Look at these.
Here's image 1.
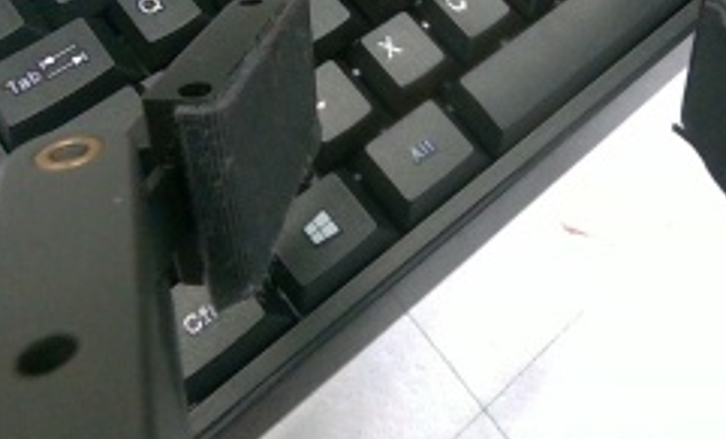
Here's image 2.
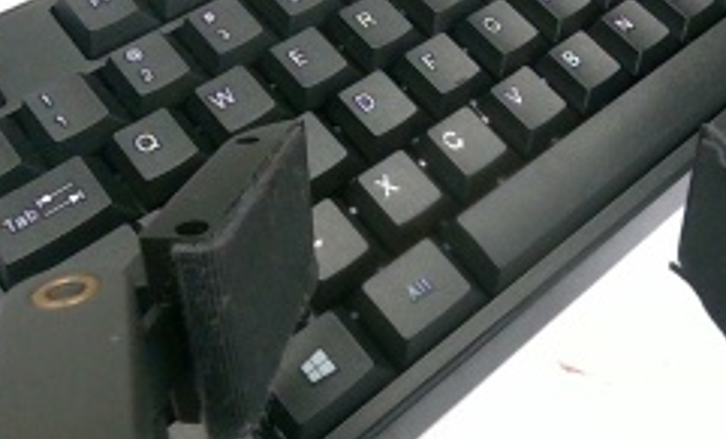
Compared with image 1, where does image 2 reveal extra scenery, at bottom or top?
Top
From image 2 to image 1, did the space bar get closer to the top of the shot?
Yes
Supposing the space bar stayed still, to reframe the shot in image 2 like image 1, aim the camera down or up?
Down
